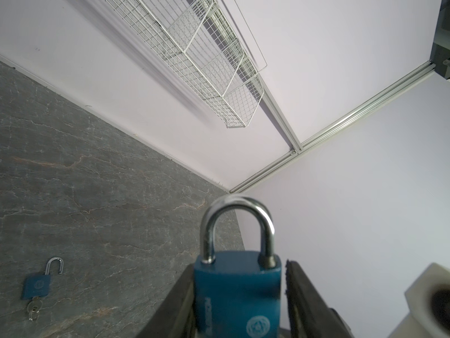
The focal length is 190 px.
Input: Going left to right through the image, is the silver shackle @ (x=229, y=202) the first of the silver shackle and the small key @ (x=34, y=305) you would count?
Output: No.
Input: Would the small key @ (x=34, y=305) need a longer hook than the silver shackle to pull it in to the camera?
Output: Yes.
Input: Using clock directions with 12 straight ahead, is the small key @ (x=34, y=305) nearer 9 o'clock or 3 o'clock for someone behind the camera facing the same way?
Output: 9 o'clock.
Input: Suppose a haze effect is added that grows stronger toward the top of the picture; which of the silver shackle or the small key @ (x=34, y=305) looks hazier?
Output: The silver shackle.
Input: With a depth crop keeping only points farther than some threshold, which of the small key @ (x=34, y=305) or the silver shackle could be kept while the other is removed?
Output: The small key.
